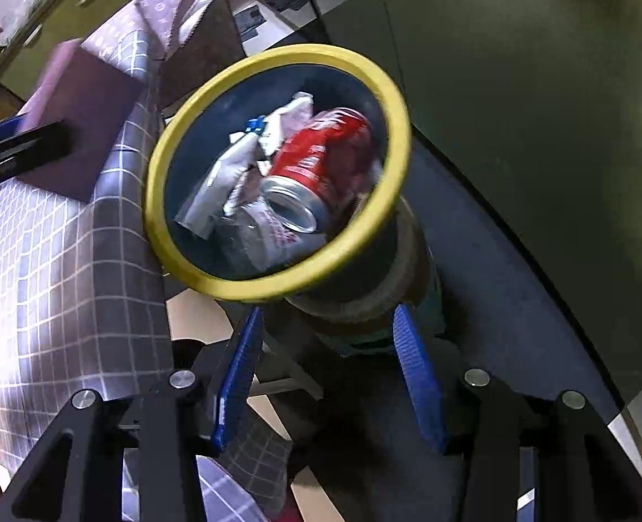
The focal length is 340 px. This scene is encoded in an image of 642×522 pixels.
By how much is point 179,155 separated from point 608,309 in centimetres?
69.1

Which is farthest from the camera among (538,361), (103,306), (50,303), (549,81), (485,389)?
(538,361)

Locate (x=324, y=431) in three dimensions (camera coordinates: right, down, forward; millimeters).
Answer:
(7, 438, 804)

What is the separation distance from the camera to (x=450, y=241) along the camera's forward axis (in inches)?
32.70

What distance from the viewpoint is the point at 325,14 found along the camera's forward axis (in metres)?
0.786

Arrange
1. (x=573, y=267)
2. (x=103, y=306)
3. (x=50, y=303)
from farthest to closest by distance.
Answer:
(x=573, y=267)
(x=50, y=303)
(x=103, y=306)

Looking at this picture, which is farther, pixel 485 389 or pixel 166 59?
pixel 166 59

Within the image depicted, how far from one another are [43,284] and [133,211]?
0.399ft

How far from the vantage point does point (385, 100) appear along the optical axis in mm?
227

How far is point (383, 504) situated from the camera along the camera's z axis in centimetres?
70.4

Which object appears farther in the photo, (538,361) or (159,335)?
(538,361)

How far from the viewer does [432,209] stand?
2.840ft

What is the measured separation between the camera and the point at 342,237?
20.8 centimetres

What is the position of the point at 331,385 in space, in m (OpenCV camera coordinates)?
(0.025, 0.317, 0.831)

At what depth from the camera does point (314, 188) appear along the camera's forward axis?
24.7 centimetres

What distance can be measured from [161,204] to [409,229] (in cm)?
31.6

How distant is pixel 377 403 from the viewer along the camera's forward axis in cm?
78.3

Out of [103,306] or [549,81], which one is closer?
[103,306]

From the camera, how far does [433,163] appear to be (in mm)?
895

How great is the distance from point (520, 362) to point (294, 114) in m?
0.754

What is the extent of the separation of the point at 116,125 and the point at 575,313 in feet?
2.714

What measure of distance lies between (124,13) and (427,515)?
1.167 meters

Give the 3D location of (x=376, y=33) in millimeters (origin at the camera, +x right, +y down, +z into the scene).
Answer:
(123, -499, 630)
